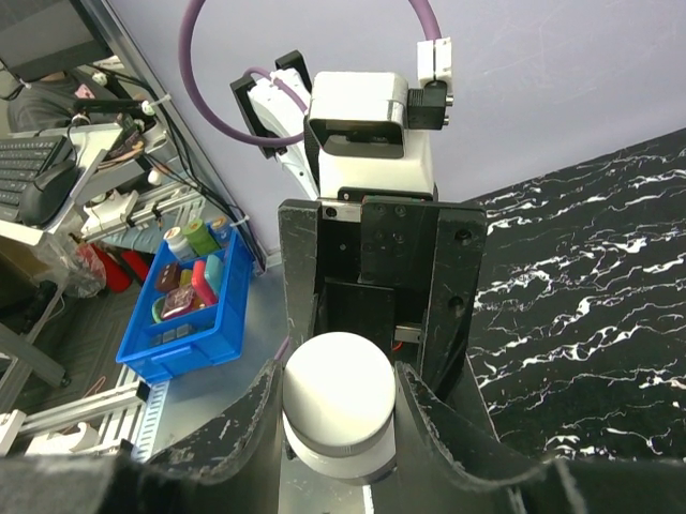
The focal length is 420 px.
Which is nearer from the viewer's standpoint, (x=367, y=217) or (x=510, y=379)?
(x=367, y=217)

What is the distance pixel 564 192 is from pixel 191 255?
0.669m

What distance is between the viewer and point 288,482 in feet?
1.721

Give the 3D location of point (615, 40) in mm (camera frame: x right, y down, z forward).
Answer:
(457, -377, 707)

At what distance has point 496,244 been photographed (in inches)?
25.73

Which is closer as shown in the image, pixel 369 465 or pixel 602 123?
pixel 369 465

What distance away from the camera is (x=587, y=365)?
495 mm

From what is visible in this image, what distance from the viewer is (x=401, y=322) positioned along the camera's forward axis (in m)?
0.240

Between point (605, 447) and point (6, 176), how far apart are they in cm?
74.5

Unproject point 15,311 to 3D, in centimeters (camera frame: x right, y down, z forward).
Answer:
(-170.6, 25.5, 213.3)

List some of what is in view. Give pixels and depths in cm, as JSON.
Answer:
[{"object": "white cap", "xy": [338, 402], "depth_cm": 12.5}, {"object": "blue bin", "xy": [188, 305], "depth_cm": 70.6}]

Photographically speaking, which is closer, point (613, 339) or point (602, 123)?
point (613, 339)

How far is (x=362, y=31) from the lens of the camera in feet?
2.153

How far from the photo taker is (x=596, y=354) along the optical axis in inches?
19.66

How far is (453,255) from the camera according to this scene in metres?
0.196

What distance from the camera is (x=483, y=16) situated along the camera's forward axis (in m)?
0.666

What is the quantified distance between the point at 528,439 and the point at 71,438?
67.1cm

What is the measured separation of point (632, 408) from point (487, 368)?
0.158 meters
